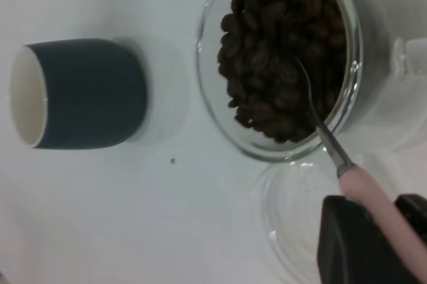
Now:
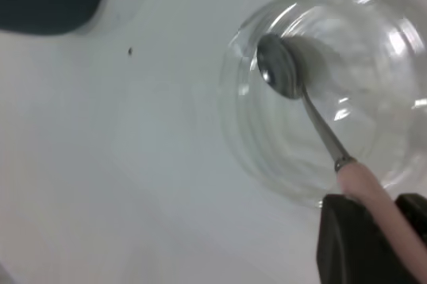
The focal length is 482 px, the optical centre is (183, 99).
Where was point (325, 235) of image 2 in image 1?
on the gripper
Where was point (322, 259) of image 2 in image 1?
on the gripper
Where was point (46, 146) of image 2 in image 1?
[102, 226]
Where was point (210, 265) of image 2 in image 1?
out of view
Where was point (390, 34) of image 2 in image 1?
hidden
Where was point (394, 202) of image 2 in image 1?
on the gripper
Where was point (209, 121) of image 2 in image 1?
[242, 223]
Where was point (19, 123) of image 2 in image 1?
[76, 204]
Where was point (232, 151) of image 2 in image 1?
[261, 247]
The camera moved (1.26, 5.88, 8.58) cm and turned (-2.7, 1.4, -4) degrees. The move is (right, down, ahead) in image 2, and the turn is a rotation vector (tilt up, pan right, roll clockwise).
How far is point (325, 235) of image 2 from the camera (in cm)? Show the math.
Same point in image 1: it moves with the camera, so can't triangulate
Estimated depth ≈ 12.1 cm
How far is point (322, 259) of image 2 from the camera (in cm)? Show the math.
Same point in image 1: it moves with the camera, so can't triangulate
Estimated depth ≈ 12.5 cm
